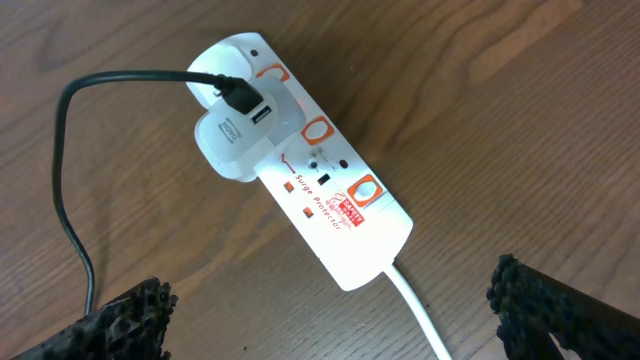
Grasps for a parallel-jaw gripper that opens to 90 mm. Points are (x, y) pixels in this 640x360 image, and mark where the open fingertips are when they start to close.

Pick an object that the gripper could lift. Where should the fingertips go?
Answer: [[173, 66], [185, 128]]

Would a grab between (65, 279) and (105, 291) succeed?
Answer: No

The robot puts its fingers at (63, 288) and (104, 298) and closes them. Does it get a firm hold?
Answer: No

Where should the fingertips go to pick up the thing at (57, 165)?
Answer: [[77, 226], [109, 223]]

